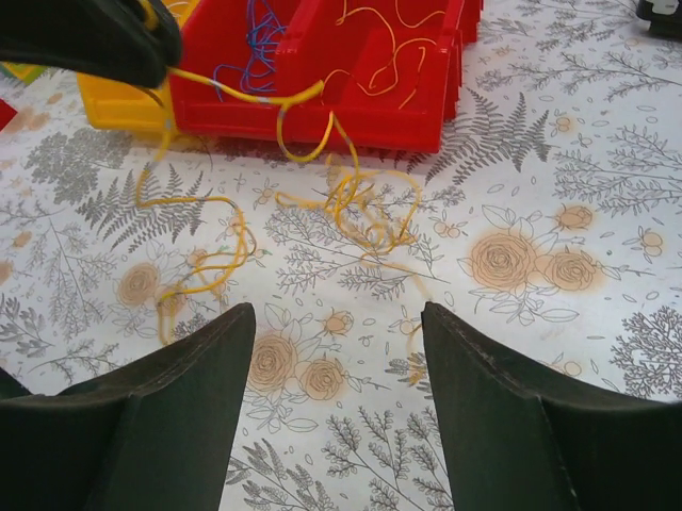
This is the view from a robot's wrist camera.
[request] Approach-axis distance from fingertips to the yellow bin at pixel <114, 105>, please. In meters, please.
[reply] 0.296 m
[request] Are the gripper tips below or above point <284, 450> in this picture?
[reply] above
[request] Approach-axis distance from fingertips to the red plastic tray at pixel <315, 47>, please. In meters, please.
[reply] 0.259 m
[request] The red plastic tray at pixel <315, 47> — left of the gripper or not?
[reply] yes
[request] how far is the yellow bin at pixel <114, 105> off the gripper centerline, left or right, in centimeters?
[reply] 22.3 cm to the left
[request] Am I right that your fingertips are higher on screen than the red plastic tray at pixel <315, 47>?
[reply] no
